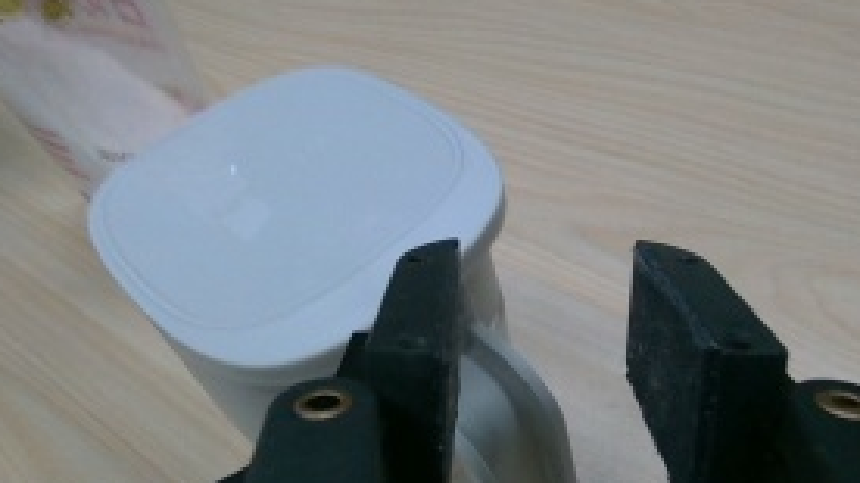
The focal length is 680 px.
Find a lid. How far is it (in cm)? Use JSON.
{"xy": [257, 219], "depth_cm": 14.0}
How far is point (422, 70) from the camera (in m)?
0.378
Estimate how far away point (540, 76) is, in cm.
35.9
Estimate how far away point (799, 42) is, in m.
0.351
